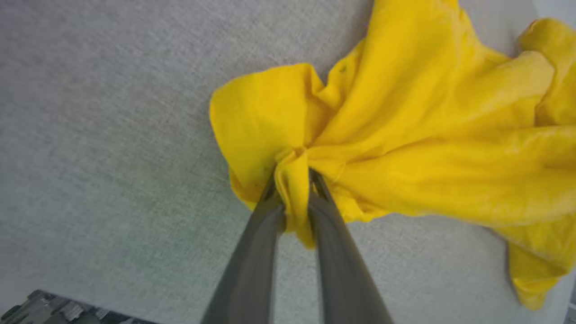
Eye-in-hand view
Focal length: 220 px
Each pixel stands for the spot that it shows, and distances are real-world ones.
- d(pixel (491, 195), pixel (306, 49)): 5.4 inches.
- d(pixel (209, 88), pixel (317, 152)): 2.2 inches.
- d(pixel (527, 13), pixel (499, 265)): 10.2 inches.
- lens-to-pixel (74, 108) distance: 3.1 inches.
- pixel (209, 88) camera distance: 3.7 inches.
